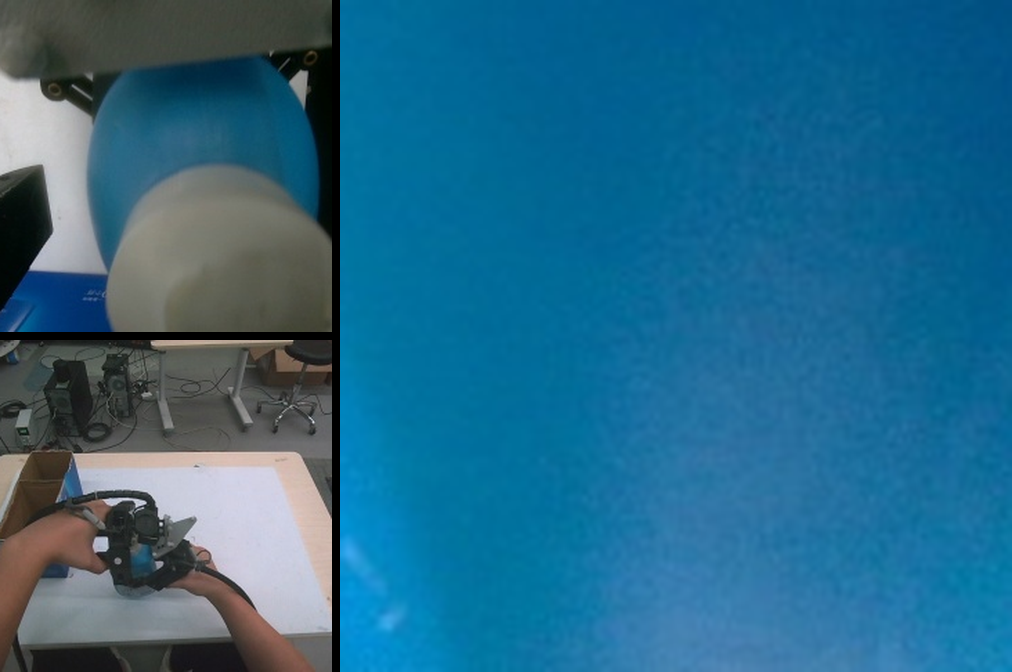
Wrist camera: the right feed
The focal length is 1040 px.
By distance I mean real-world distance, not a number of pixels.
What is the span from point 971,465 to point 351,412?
0.102ft

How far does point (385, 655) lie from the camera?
64 mm

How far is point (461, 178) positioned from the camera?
0.144ft

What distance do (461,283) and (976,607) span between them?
1.30 inches

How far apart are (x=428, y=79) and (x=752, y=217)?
0.58 inches

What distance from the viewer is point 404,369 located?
51mm

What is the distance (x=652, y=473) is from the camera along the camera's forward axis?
0.171ft

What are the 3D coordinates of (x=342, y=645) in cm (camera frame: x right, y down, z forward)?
(-2.2, 2.0, 6.6)

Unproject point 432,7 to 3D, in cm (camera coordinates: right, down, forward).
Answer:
(-1.0, -1.3, 4.0)

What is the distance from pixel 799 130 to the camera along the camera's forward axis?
0.138 ft

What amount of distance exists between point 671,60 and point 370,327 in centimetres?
2.0

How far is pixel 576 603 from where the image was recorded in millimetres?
58

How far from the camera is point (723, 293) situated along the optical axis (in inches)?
1.82

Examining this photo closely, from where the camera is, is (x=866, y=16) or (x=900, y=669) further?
(x=900, y=669)

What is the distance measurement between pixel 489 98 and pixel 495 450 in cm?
1.9

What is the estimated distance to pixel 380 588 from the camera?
0.06 m

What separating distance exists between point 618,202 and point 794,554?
2.2 cm

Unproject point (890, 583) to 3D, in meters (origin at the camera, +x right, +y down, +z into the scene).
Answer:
(0.011, 0.013, 0.057)

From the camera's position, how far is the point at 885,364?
0.05 meters
